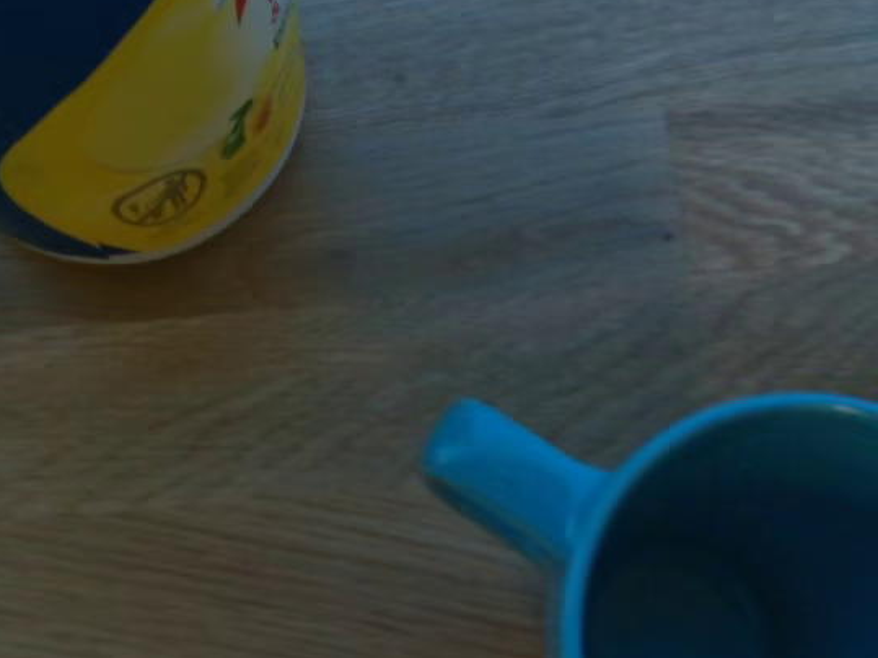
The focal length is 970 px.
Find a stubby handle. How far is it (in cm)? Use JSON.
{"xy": [505, 474], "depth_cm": 16.7}
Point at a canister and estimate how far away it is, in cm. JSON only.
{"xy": [80, 100], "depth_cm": 19.0}
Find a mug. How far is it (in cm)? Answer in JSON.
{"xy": [715, 570], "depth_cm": 23.9}
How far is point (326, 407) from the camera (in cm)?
26.4
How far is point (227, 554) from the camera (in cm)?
25.4
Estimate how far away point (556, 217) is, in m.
0.28
